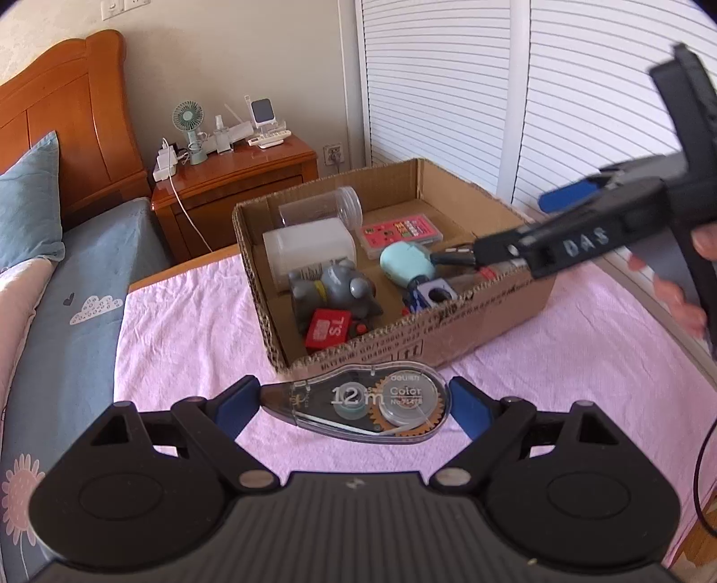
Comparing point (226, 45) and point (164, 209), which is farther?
point (226, 45)

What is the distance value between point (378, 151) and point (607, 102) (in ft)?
3.16

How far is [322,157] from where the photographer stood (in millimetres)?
1285

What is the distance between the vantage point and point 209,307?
339mm

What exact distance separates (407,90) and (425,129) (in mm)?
150

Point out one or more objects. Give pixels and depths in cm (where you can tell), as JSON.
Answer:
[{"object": "clear correction tape dispenser", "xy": [359, 407]}, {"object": "pink cloth", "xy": [179, 323], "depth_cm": 32.6}]

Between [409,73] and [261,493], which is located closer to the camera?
[261,493]

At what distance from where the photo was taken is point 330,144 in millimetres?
1266

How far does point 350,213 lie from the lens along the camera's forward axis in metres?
0.37

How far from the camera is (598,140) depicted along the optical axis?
0.41 m

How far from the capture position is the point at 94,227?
727mm

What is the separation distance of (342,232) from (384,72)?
960 millimetres

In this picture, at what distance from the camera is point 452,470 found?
0.06m

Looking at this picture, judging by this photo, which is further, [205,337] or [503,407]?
[205,337]

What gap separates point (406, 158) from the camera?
1064 millimetres

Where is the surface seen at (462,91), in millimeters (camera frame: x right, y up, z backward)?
(268, 521, -685)

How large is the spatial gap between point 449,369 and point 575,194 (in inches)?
7.03

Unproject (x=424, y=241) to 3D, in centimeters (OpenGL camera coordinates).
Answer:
(7.5, 6.3, -35.0)
